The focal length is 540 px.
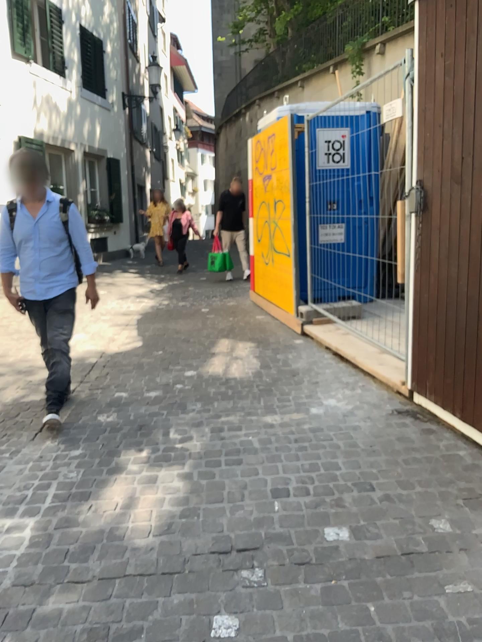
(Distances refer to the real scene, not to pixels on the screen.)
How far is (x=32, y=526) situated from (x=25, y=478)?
466 millimetres

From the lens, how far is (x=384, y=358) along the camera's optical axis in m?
4.14

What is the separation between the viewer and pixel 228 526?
224 cm

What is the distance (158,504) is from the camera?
8.00 feet

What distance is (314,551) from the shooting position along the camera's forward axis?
6.74ft

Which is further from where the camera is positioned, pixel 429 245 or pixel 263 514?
pixel 429 245

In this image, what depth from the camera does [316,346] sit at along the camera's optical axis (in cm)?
494

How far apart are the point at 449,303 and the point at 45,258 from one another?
2418mm

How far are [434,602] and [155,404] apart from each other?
90.1 inches

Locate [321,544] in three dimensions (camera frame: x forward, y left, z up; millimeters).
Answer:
(2098, -307, -871)

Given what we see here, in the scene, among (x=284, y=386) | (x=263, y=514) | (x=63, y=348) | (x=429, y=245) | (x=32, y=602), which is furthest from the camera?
(x=284, y=386)

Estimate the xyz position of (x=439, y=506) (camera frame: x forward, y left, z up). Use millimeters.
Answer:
(2314, -842, -800)

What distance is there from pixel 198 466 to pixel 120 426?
2.54ft

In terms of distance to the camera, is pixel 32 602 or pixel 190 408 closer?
pixel 32 602

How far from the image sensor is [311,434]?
3084mm

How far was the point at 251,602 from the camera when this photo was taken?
1.82 metres

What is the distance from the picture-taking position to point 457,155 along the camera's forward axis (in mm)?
2658

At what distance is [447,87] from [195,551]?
95.8 inches

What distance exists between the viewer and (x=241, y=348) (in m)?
4.98

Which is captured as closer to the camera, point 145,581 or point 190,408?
point 145,581

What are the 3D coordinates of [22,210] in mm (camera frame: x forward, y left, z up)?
(3400, 1375, 680)

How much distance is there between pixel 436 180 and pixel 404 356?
4.94 ft

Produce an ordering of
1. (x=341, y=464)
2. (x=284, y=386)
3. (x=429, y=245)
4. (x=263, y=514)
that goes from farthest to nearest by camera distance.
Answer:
(x=284, y=386)
(x=429, y=245)
(x=341, y=464)
(x=263, y=514)
